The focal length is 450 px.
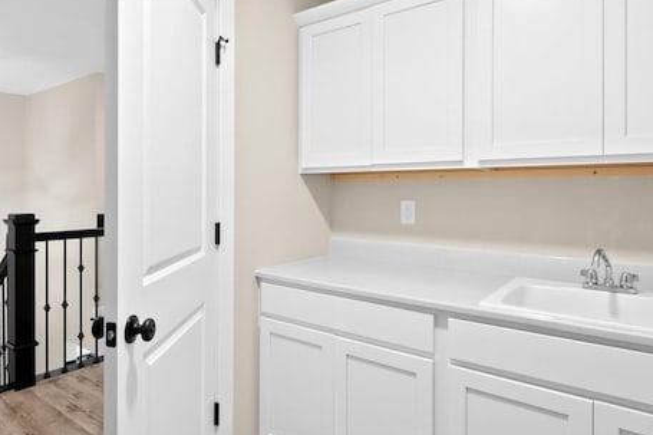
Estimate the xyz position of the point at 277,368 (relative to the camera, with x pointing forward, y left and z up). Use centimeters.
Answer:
(202, 23, -68)

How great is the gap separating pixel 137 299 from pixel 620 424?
134cm

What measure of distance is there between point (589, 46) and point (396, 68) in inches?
27.9

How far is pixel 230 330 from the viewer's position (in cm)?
193

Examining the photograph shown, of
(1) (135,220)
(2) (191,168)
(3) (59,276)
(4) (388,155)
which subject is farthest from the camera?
(3) (59,276)

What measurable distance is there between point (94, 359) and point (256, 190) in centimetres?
232

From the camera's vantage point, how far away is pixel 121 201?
99cm

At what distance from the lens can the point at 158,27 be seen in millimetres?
1185

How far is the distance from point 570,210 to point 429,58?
0.87m

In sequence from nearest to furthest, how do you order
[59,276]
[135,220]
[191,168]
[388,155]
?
[135,220], [191,168], [388,155], [59,276]

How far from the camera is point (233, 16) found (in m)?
1.88

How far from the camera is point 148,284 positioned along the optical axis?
3.72ft

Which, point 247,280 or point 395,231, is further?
point 395,231

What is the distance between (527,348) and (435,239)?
2.99ft

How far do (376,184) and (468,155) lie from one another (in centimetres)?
67

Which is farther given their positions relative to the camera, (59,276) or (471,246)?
(59,276)

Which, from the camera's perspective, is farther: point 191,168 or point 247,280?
point 247,280

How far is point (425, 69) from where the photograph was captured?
196 cm

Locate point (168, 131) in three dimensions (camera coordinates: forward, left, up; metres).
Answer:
(1.26, 0.47, 0.25)

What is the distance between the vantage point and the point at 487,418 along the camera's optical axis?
5.03 feet

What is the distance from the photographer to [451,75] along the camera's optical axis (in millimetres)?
1902

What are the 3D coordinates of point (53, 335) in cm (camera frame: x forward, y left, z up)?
(477, 308, -133)

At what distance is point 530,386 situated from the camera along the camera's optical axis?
4.79 feet
